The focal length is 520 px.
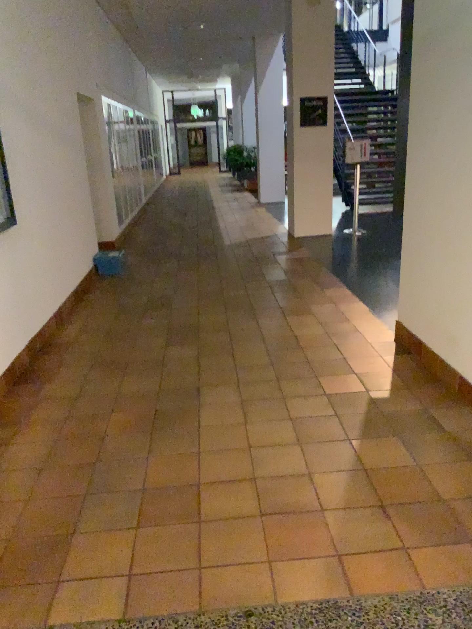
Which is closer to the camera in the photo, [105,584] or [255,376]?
[105,584]

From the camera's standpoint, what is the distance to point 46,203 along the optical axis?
4477 millimetres

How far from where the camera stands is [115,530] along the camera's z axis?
2086 millimetres

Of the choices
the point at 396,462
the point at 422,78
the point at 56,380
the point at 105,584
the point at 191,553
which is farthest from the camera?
the point at 56,380

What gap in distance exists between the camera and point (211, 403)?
10.2ft

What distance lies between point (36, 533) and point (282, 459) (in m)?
1.12

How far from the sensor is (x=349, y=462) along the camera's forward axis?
2.44 m

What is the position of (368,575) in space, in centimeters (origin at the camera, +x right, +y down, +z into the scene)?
(46, 93, 181)

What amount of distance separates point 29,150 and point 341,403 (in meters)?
3.09

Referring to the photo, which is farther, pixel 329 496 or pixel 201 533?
pixel 329 496

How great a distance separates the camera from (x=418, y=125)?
3.29m

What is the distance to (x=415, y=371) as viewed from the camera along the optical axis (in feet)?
10.9

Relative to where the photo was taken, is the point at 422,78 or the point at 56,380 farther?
the point at 56,380

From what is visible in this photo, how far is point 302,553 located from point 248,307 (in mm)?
3057

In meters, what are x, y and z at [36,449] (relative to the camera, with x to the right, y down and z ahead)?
(-1.03, 0.74, 2.71)

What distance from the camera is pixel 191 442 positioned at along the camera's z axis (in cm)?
269

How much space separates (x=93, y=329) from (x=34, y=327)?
56 cm

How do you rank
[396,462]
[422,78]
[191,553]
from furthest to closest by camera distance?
[422,78] > [396,462] > [191,553]

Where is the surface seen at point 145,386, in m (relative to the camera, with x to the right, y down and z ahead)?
(-0.58, 0.50, 3.37)

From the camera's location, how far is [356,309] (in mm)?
4562

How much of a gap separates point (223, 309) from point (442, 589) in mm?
3300

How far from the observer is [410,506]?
2.12 m

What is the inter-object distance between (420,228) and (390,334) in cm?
91
